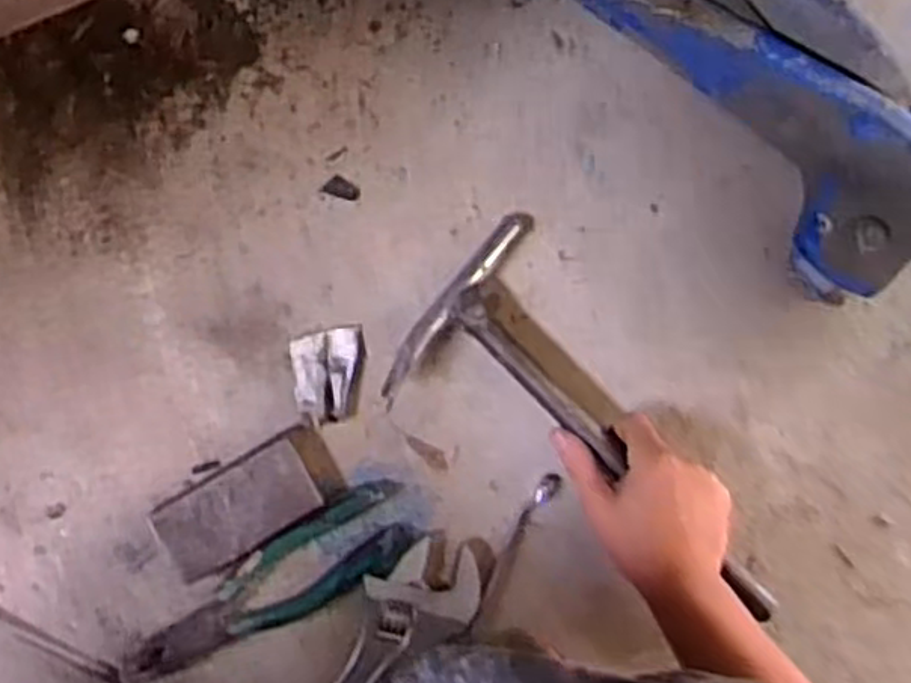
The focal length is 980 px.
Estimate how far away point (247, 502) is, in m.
0.662
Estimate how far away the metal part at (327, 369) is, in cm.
69.0
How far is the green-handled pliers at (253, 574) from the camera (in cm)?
67.2
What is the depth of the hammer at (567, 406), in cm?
68.0
